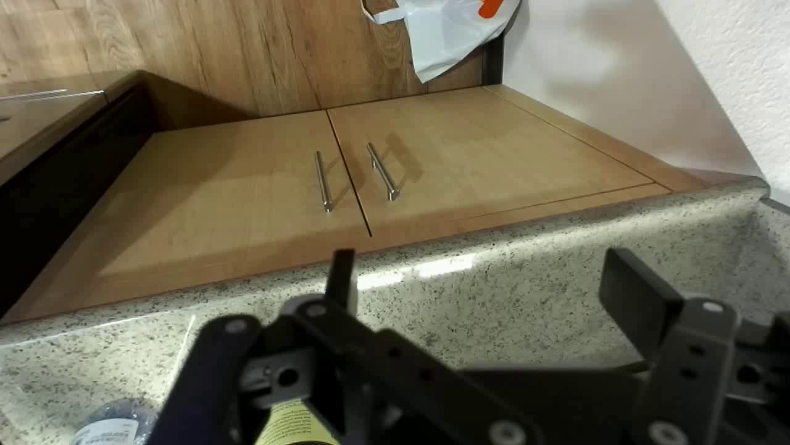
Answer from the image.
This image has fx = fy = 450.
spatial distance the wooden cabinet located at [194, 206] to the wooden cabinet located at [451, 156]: 41.0 cm
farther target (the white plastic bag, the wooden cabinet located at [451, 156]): the white plastic bag
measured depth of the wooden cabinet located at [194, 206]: 66.4 cm
